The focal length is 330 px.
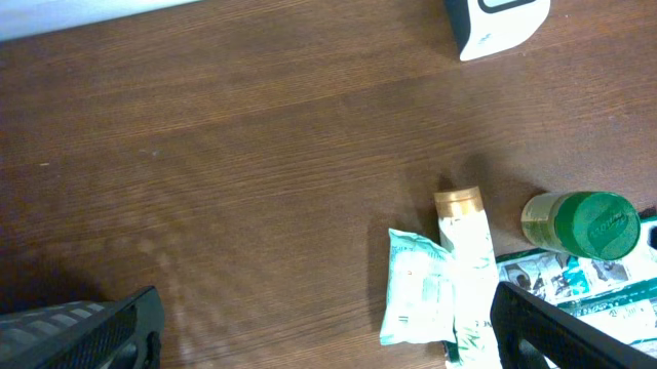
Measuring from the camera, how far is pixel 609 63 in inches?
16.25

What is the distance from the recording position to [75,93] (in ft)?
1.30

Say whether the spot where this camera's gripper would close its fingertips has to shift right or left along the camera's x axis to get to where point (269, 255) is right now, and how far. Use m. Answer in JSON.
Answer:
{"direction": "left", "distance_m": 0.069}

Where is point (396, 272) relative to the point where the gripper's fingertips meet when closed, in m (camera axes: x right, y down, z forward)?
(0.074, 0.061, 0.267)

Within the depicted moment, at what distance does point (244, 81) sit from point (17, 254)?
331 millimetres

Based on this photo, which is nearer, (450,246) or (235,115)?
(450,246)

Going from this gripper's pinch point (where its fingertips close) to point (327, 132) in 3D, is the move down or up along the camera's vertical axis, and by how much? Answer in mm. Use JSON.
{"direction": "up", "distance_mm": 96}

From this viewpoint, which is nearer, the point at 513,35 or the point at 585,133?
the point at 513,35

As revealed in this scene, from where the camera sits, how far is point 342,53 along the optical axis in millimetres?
405

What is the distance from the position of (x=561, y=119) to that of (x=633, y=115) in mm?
93

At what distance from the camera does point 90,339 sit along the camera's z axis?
0.07 metres

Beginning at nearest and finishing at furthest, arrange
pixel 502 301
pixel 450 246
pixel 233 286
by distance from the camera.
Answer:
pixel 502 301 → pixel 450 246 → pixel 233 286

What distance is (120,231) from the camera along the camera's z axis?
15.21 inches

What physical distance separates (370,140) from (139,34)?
30.9 cm

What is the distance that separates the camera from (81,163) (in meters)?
0.39

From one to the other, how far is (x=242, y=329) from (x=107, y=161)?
0.834 ft

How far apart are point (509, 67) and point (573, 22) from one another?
0.337 ft

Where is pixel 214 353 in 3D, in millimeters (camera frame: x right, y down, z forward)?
(-133, 193, 380)

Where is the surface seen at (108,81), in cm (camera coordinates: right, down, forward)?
(-26.6, -12.5, 39.7)

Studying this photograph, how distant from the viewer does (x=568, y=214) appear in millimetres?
321

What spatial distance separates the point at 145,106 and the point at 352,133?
0.25 metres

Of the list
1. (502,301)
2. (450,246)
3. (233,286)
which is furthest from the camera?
(233,286)

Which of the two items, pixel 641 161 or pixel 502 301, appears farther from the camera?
pixel 641 161

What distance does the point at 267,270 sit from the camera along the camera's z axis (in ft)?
1.27

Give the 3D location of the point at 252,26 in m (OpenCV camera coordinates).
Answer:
(-0.095, -0.194, 0.405)

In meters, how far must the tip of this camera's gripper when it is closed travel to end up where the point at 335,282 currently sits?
0.30

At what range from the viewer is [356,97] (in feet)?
1.32
